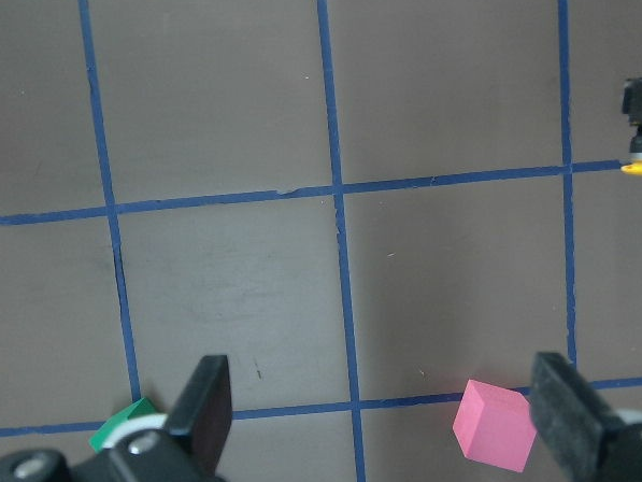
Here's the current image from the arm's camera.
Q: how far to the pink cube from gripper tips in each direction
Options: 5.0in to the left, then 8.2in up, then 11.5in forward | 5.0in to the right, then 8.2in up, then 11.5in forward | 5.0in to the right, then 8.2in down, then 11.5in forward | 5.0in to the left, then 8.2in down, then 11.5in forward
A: 5.0in to the right, then 8.2in down, then 11.5in forward
